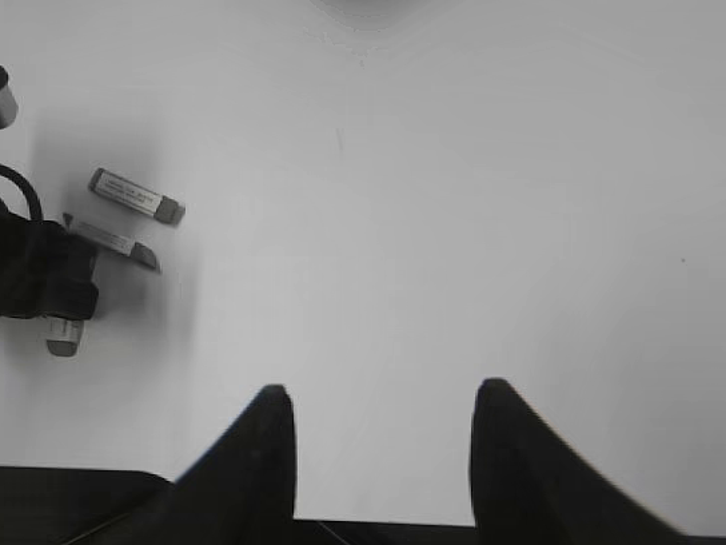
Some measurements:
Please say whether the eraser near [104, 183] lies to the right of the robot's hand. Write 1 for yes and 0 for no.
0
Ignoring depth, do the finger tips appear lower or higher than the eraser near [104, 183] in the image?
lower
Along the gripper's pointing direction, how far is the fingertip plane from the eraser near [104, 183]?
12.7 in
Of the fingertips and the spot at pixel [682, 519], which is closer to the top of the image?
the fingertips
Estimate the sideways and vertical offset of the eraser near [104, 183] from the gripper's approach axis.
left 6.9 in, then down 1.5 in
